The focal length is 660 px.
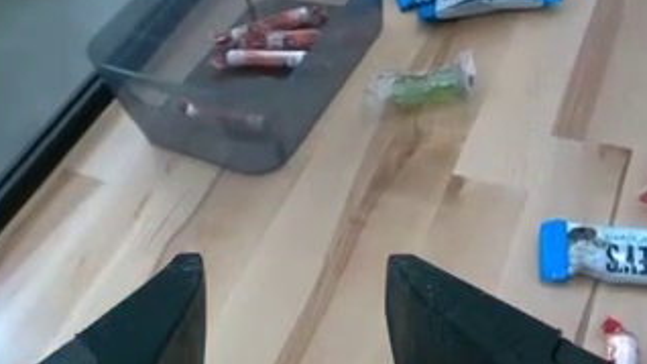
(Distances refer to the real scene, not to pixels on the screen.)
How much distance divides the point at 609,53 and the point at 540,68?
0.042 m

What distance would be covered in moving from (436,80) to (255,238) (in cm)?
15.8

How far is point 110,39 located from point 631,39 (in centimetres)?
33.9

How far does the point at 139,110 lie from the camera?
1.407ft

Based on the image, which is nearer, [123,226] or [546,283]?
[546,283]

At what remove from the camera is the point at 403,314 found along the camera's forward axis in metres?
0.099

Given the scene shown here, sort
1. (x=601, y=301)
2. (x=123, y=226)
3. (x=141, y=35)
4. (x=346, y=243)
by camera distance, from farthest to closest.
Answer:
(x=141, y=35)
(x=123, y=226)
(x=346, y=243)
(x=601, y=301)

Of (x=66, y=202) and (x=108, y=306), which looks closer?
(x=108, y=306)

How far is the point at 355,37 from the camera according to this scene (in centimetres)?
46.0

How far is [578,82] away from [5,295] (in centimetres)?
38.4

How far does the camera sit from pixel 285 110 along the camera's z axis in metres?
0.405

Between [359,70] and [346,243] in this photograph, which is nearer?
[346,243]

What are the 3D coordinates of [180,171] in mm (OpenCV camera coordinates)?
(-99, -7, 442)

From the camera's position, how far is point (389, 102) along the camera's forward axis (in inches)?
17.67

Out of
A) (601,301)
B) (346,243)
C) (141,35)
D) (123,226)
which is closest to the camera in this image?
(601,301)

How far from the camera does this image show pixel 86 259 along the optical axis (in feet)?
1.331

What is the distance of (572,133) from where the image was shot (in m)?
0.403

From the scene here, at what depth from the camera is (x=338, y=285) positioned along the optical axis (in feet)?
1.190

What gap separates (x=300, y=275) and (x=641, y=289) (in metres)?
0.167

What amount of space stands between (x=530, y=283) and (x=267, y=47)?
254mm

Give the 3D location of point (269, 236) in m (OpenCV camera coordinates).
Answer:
(-0.033, 0.033, 0.393)

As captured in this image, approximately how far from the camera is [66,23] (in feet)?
7.422

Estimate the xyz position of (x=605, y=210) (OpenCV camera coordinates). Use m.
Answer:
(0.145, 0.015, 0.365)
